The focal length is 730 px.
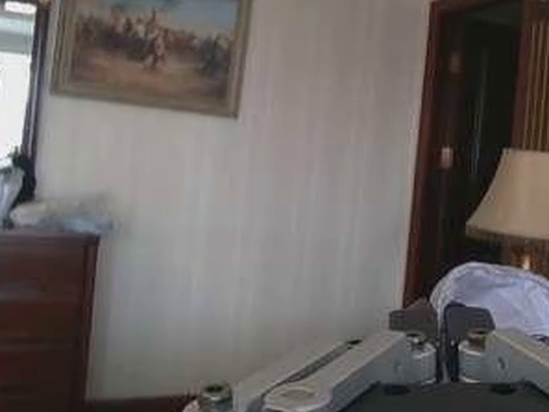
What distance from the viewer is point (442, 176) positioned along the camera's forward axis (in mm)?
3725

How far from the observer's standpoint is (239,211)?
355.9 centimetres

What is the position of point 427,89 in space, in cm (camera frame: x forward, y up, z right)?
(374.0, 61.2, 80.7)

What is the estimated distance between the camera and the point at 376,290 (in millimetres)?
3827

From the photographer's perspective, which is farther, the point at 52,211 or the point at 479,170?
the point at 479,170

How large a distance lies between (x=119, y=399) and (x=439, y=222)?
1.74 m

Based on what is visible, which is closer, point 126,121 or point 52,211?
point 52,211

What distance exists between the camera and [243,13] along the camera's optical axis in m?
3.46

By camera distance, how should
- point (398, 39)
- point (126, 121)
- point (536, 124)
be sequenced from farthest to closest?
point (398, 39) > point (126, 121) > point (536, 124)

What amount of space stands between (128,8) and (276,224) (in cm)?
120.8

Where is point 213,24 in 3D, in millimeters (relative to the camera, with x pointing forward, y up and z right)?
(3417, 842, -275)

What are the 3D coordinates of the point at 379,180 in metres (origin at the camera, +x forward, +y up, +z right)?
(3.774, 0.135, 0.553)

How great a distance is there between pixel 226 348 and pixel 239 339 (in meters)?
0.07

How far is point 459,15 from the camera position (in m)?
3.58

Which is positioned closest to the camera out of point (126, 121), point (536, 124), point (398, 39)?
point (536, 124)

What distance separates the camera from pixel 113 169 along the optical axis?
11.032 ft

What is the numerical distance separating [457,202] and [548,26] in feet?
3.97

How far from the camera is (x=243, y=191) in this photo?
3556 millimetres

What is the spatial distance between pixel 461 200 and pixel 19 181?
2096mm

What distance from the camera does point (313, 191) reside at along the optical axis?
366.7 centimetres

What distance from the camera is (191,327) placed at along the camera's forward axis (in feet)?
11.62

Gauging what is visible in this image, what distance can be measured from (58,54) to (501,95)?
2112mm

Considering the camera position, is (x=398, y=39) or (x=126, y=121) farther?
(x=398, y=39)
